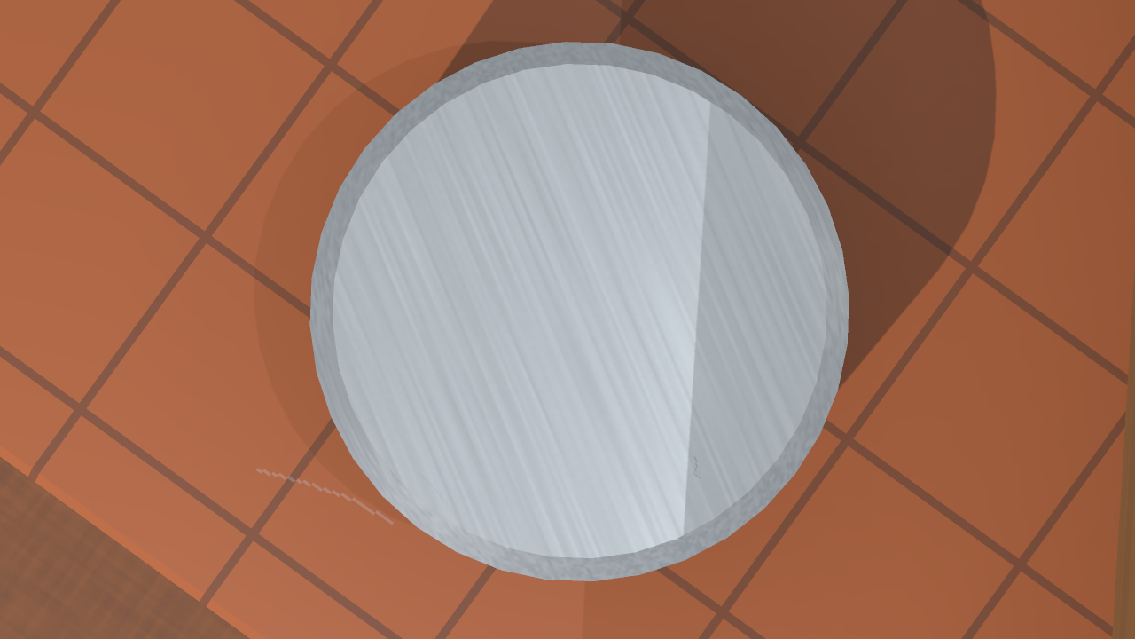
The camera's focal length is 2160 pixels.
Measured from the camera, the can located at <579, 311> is 336 mm away.
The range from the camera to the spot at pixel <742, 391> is 335 mm.
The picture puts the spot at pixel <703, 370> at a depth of 335 mm.
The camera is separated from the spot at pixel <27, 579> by 1243 mm.
